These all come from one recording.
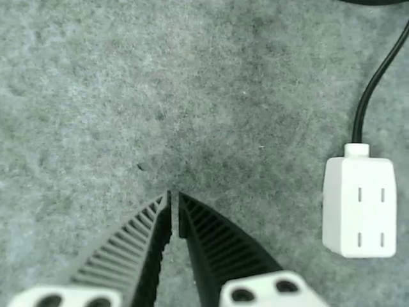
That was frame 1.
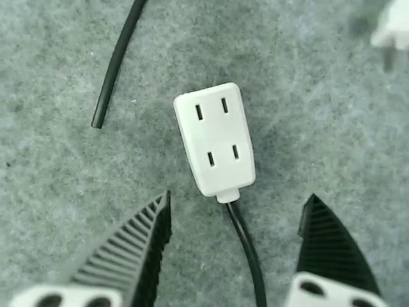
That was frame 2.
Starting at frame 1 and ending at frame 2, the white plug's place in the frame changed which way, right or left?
Left
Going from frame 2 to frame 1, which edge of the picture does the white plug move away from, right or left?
Left
